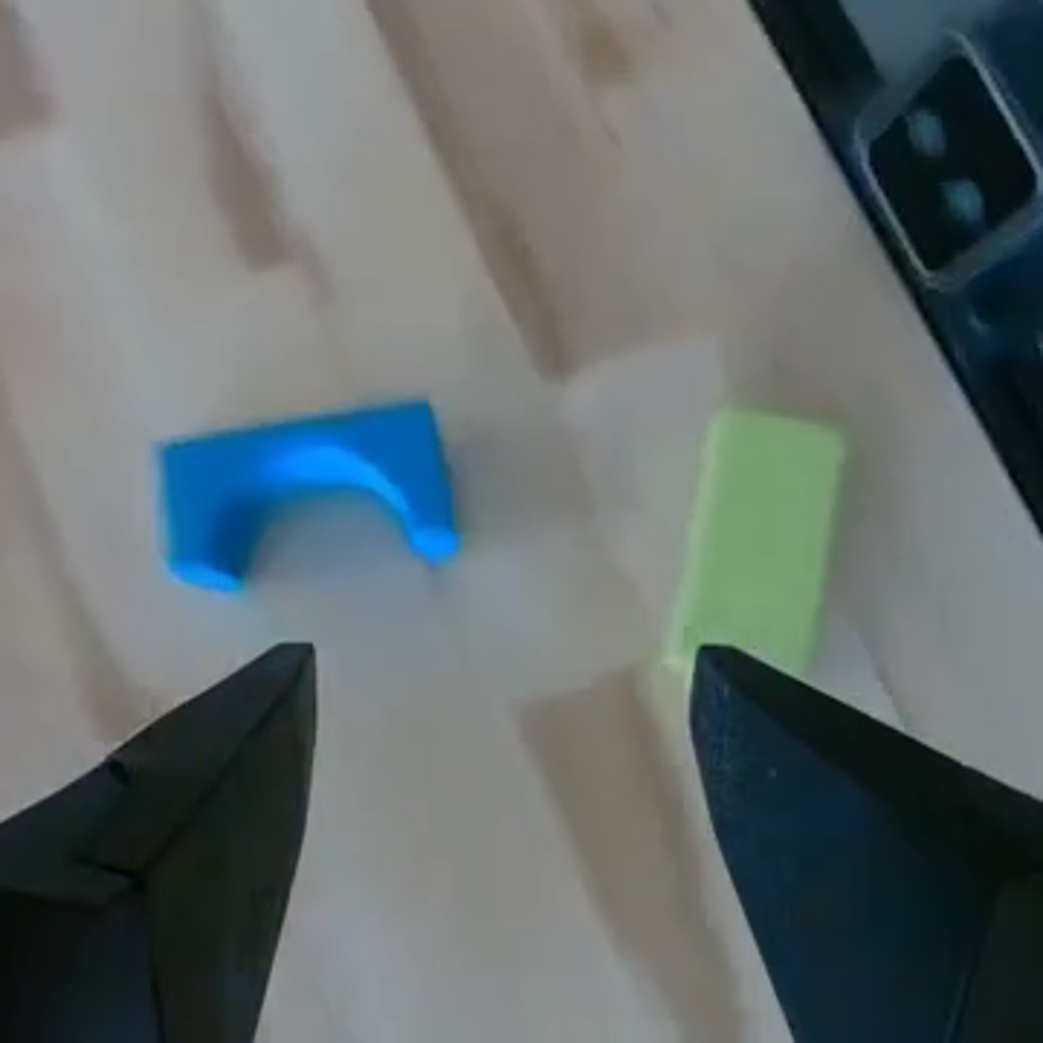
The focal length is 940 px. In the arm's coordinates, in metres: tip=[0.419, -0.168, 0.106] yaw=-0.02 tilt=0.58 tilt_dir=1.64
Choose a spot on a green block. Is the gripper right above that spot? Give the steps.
Green block: pixel (751, 537)
Spot straight below the gripper: (507, 720)
Offset right in the picture: about 0.054 m
Offset up in the picture: about 0.039 m
Picture right, in the arm's axes = (cos(yaw), sin(yaw)) = (cos(-0.02), sin(-0.02)) = (1.000, -0.020)
Picture up, in the arm's axes = (-sin(yaw), cos(yaw)) = (0.020, 1.000)
Move = offset right * picture right + offset up * picture up = 0.054 * (1.000, -0.020) + 0.039 * (0.020, 1.000) = (0.055, 0.038) m
New position = tip + move = (0.419, -0.168) + (0.055, 0.038) = (0.474, -0.130) m
Distance to move = sqrt(0.055^2 + 0.038^2) = 0.067 m
Lined up (within 0.02 m)? 0.067 >= 0.02, so no
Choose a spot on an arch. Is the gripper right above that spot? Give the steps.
Arch: pixel (311, 447)
Spot straight below the gripper: (507, 720)
Offset right in the picture: about -0.041 m
Offset up in the picture: about 0.056 m
Picture right, in the arm's axes = (cos(yaw), sin(yaw)) = (cos(-0.02), sin(-0.02)) = (1.000, -0.020)
Picture up, in the arm's axes = (-sin(yaw), cos(yaw)) = (0.020, 1.000)
Move = offset right * picture right + offset up * picture up = -0.041 * (1.000, -0.020) + 0.056 * (0.020, 1.000) = (-0.040, 0.057) m
New position = tip + move = (0.419, -0.168) + (-0.040, 0.057) = (0.379, -0.111) m
Distance to move = sqrt((-0.040)^2 + 0.057^2) = 0.070 m
Lined up (within 0.02 m)? 0.070 >= 0.02, so no
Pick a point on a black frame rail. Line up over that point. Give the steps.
Black frame rail: pixel (1009, 378)
Spot straight below the gripper: (507, 720)
Offset right in the picture: about 0.121 m
Offset up in the picture: about 0.080 m
Picture right, in the arm's axes = (cos(yaw), sin(yaw)) = (cos(-0.02), sin(-0.02)) = (1.000, -0.020)
Picture up, in the arm's axes = (-sin(yaw), cos(yaw)) = (0.020, 1.000)
Move = offset right * picture right + offset up * picture up = 0.121 * (1.000, -0.020) + 0.080 * (0.020, 1.000) = (0.123, 0.078) m
New position = tip + move = (0.419, -0.168) + (0.123, 0.078) = (0.542, -0.090) m
Distance to move = sqrt(0.123^2 + 0.078^2) = 0.146 m
Lined up before moving (within 0.02 m)? 0.146 >= 0.02, so no
